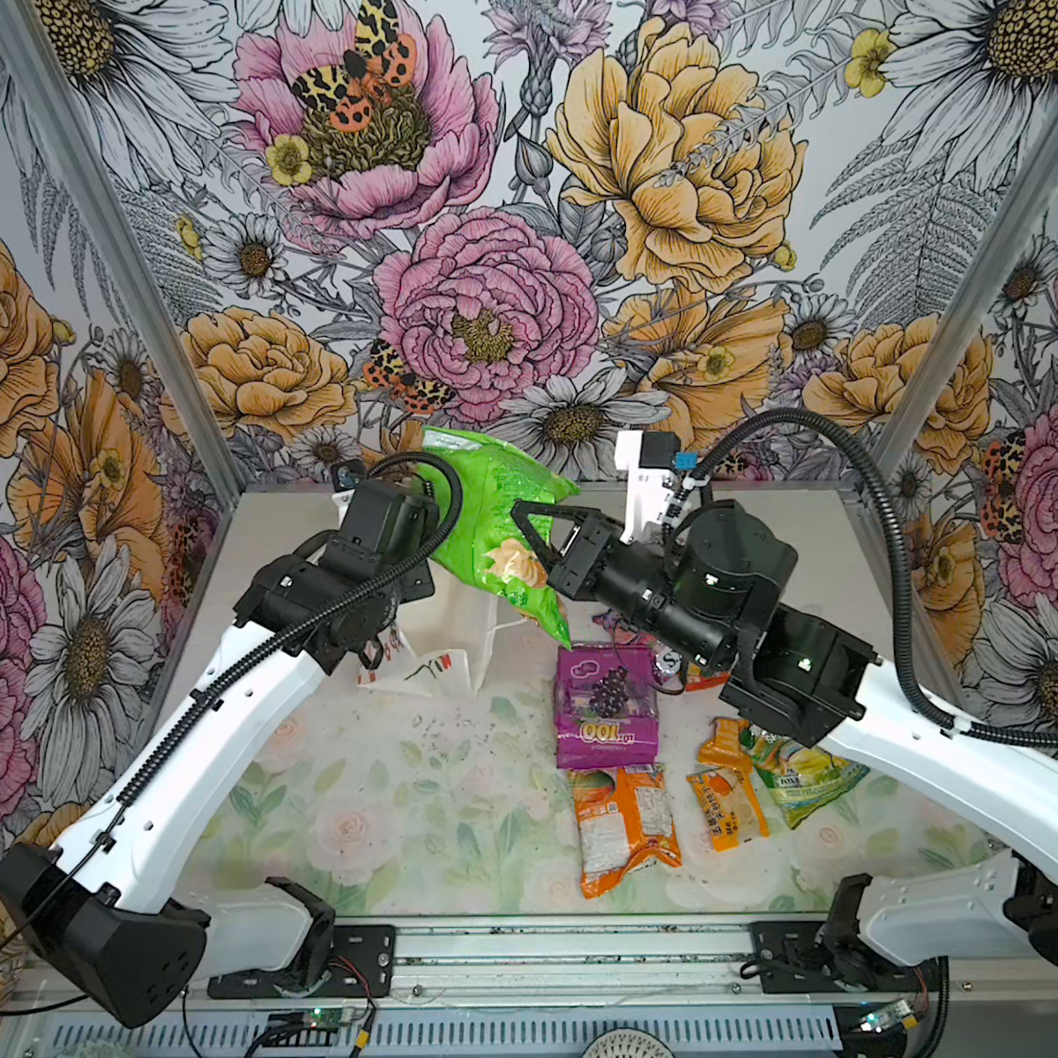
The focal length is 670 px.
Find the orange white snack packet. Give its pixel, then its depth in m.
(626, 821), 0.812 m
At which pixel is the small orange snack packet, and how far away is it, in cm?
(726, 795), 86.4 cm
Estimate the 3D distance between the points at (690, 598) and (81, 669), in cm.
78.8
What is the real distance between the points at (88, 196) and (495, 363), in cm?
56.8
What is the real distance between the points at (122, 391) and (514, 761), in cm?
74.0
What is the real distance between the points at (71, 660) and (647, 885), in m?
0.76
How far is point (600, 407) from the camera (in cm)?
114.1
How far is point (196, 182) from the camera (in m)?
0.86
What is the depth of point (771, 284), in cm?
97.6
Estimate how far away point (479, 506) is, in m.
0.60
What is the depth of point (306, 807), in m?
0.86
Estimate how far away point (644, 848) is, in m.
0.81
